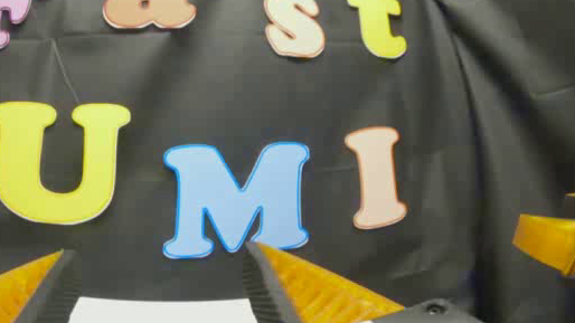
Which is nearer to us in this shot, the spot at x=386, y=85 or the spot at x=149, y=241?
The spot at x=149, y=241, I think.
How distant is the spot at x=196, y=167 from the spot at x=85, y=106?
Best guess: 312 mm.
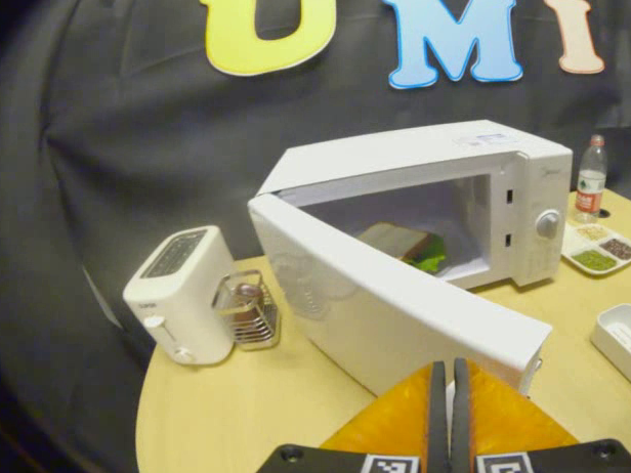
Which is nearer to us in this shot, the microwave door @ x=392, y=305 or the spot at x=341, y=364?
The microwave door @ x=392, y=305, I think.
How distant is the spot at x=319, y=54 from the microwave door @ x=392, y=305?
Best guess: 676 mm.
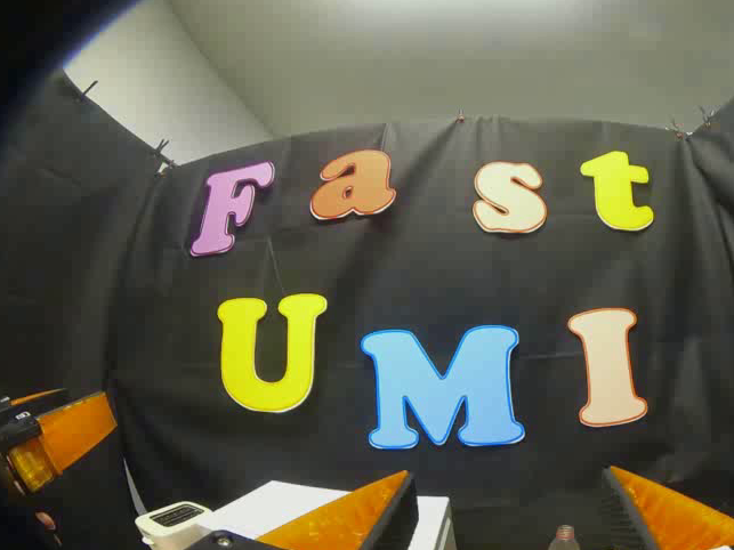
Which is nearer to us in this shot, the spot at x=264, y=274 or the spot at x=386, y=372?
The spot at x=386, y=372, I think.
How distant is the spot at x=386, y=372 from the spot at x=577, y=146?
Best guess: 863 mm.
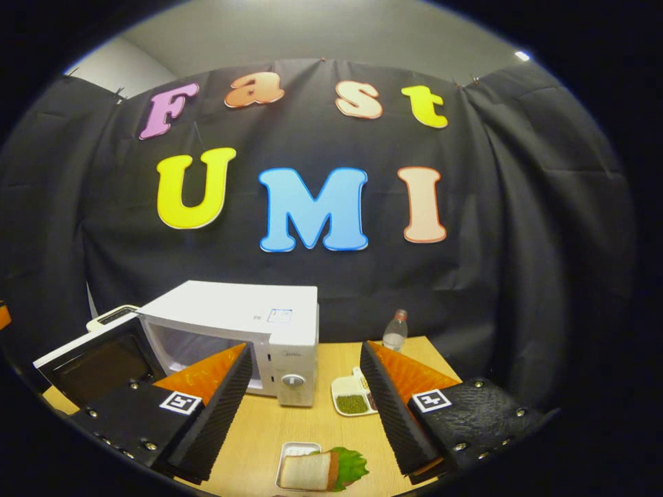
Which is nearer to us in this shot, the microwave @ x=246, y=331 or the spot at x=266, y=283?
The microwave @ x=246, y=331, I think.
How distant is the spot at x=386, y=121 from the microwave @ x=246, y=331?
Best guess: 865 mm.
